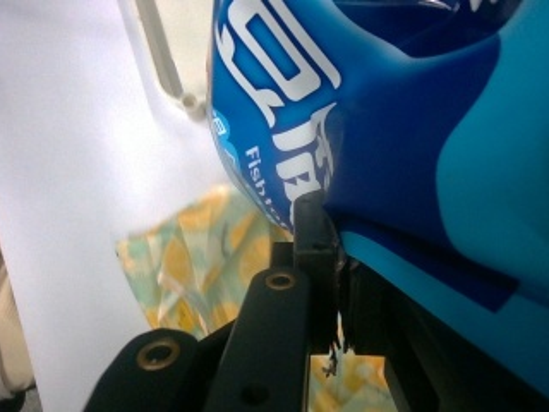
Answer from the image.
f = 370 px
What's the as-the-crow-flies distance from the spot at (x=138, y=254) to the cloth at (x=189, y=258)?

Roughly 78 mm in a straight line.

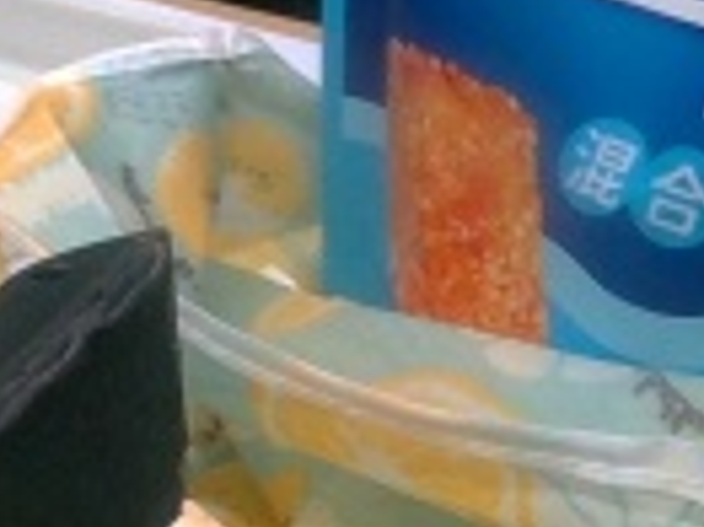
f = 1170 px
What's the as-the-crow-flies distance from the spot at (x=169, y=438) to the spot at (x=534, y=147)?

Roughly 119 mm in a straight line.

